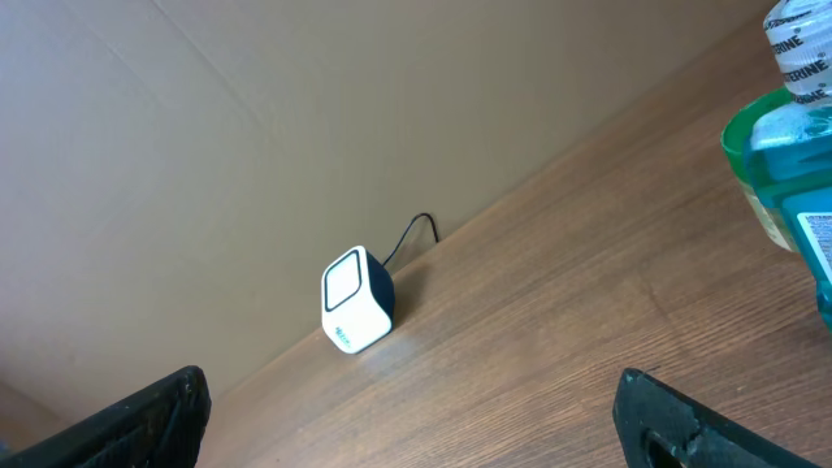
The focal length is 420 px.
What would it take, sideways and vertically, for the arm to point at the blue mouthwash bottle? Right: 0.138 m; up: 0.038 m.
Tell me how much farther the gripper must advance to line up with the blue mouthwash bottle. About 0.083 m.
How far should the fingers shift up or down, in the wrist frame, to be in line with the green-capped container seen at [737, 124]? Up: 0.027 m.
Based on this wrist cam shot, is the green-capped container left of where the TCP is now? (yes/no) No.
In the direction the gripper is pointing, how far off is the green-capped container? About 0.187 m.
